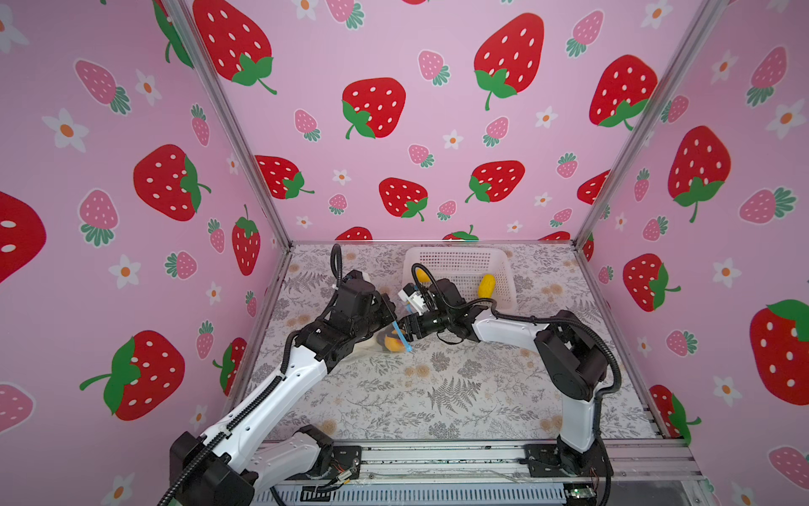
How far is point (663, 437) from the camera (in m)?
0.81
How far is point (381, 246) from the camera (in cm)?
124.0
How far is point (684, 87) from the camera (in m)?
0.80
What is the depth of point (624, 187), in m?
1.02
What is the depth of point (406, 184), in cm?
109.0
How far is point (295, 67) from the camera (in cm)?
81.0
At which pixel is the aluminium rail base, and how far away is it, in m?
(638, 473), 0.740 m
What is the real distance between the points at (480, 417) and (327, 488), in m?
0.41
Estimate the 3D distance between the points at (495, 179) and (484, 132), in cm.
17.9
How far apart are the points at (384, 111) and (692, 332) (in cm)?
99.7
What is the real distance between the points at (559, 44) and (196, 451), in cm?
109.1
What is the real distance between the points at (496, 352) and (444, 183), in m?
0.59
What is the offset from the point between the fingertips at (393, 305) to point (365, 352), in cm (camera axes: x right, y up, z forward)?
-9.5, -15.8, 14.8
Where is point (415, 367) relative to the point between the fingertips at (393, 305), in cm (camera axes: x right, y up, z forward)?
5.4, -19.9, 13.5
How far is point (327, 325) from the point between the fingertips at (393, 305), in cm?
24.8
